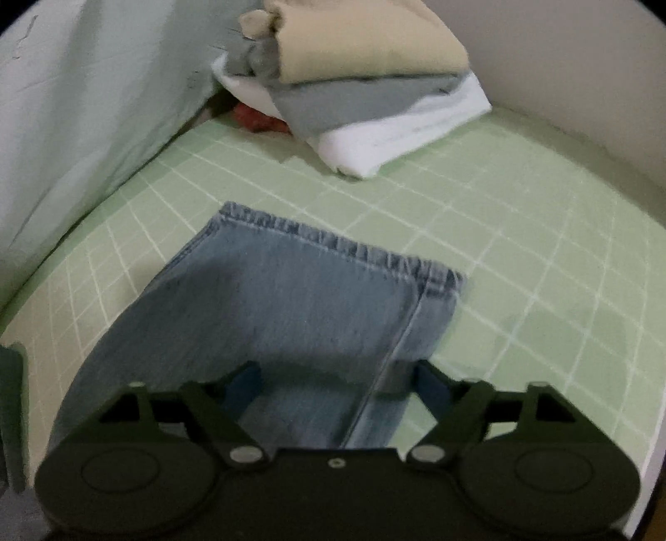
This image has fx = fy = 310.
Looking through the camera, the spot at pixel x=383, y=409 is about 4.9 in away.
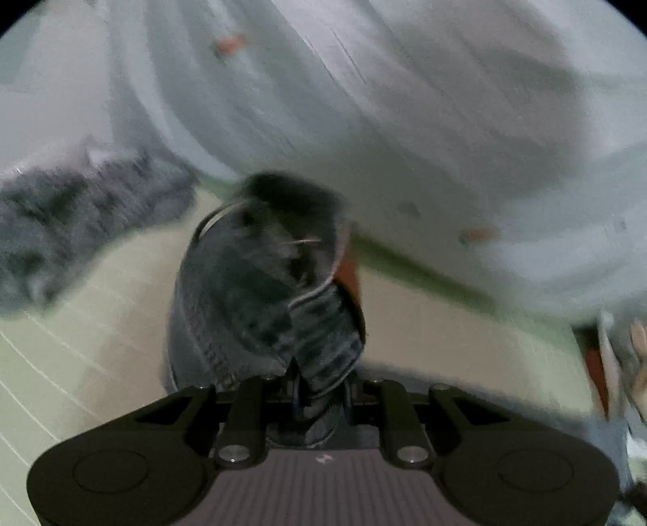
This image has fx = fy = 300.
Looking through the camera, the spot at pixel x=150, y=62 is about 14.2 in away.
